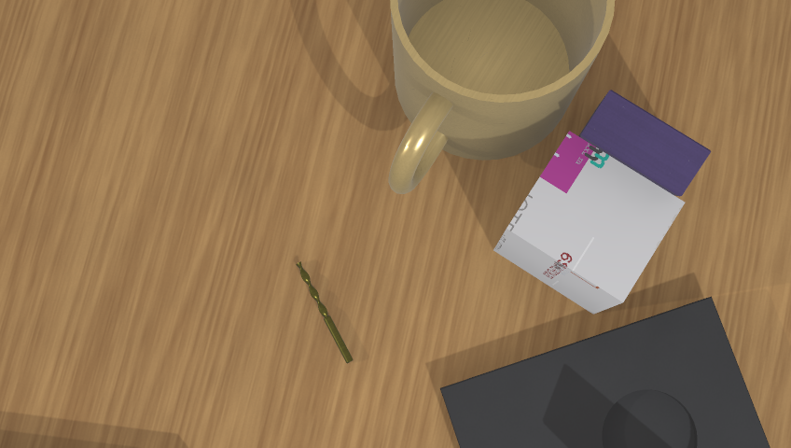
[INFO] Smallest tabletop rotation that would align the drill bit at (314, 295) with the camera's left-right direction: 62°
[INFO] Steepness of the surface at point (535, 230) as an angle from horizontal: 0°
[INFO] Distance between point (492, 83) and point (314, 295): 13.0 cm
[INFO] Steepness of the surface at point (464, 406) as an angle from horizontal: 0°
